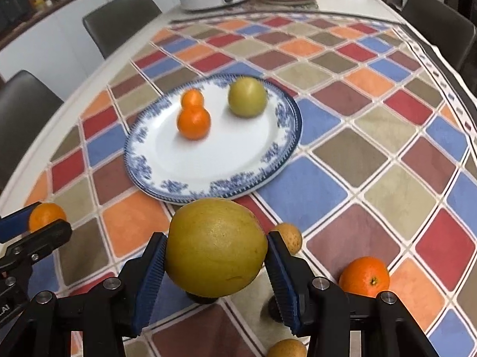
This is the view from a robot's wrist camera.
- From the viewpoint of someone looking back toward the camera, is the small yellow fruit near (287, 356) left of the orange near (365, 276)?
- No
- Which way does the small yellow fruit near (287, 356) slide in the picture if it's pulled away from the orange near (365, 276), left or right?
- Left
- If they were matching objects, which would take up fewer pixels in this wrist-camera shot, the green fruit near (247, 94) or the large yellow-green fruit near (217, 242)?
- The green fruit
